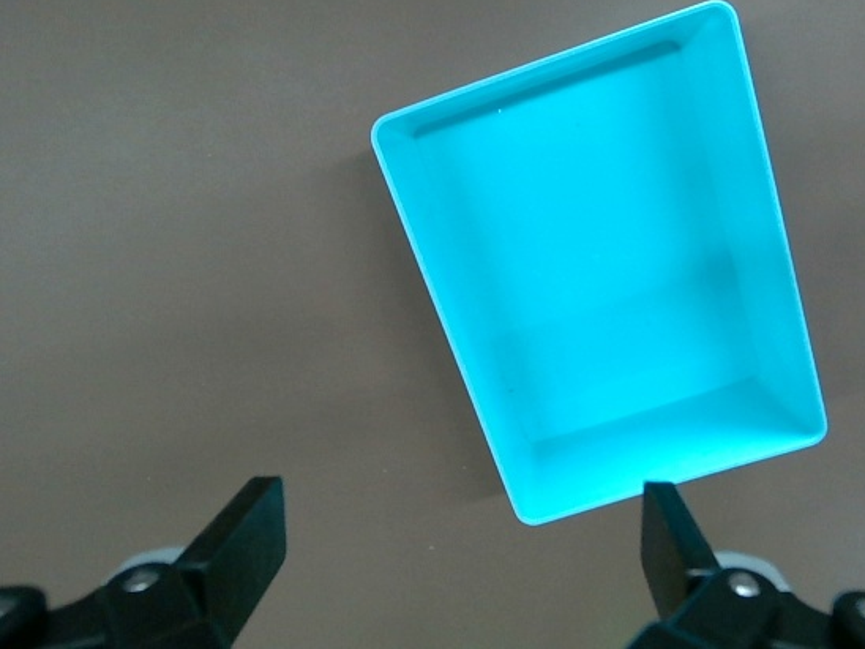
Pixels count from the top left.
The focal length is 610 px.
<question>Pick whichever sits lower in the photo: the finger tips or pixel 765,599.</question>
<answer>pixel 765,599</answer>
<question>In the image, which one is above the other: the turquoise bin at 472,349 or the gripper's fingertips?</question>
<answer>the turquoise bin at 472,349</answer>
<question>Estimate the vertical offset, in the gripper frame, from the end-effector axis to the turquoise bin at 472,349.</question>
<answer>down 1.4 inches</answer>
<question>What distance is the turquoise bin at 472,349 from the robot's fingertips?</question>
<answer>about 12.2 inches</answer>
